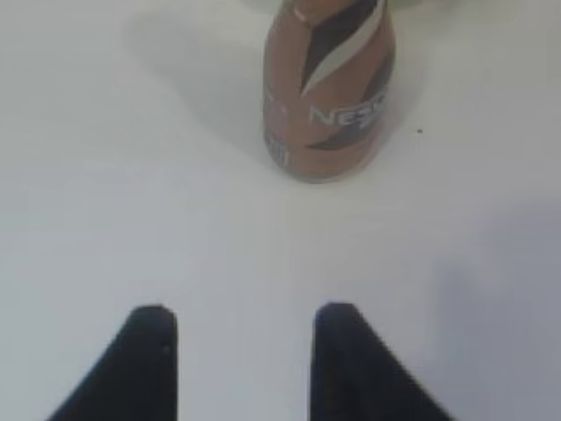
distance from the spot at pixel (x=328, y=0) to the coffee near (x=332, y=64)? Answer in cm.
3.2 centimetres
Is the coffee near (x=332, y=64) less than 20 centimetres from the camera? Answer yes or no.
no
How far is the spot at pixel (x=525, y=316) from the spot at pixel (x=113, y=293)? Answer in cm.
18.6 centimetres
